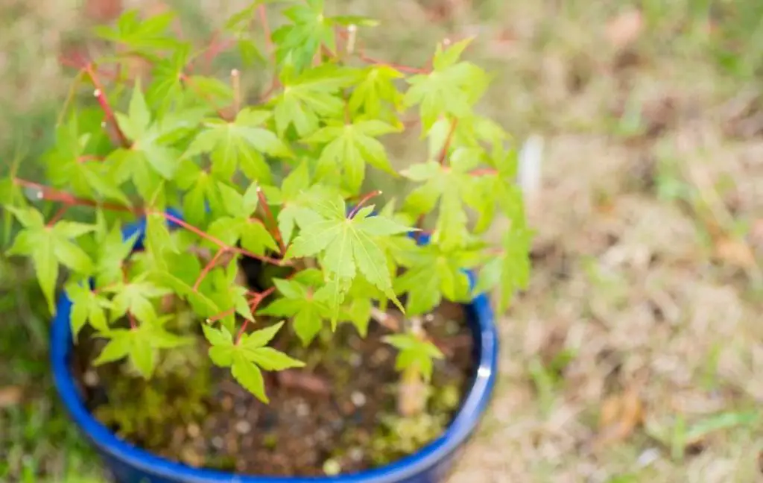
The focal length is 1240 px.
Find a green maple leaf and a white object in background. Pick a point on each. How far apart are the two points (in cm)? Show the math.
Green maple leaf: at (346, 247), depth ≈ 43.4 cm
White object in background: at (531, 169), depth ≈ 70.7 cm
Difference across the image ≈ 10.7 cm
Depth difference = 70.7 − 43.4 = 27.3 cm
Distance = √(difference across the image² + depth difference²) = √(10.7² + 27.3²) = 29.3 cm
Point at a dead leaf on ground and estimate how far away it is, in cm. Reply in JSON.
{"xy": [618, 418], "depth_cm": 63.7}
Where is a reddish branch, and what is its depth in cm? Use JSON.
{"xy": [119, 207], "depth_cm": 53.3}
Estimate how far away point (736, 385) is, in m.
0.644
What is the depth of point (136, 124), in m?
0.489
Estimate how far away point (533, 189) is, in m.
0.711
